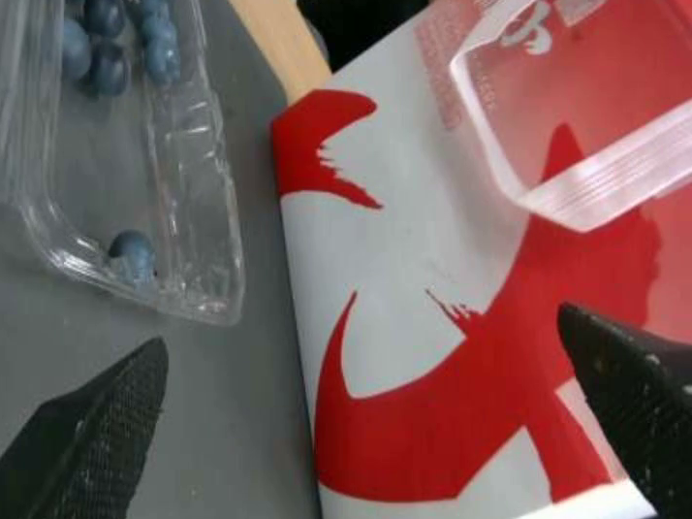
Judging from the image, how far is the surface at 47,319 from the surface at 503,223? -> About 0.226 meters
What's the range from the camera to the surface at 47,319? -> About 0.156 meters
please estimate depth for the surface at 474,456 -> About 0.247 meters
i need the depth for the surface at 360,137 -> About 0.356 meters
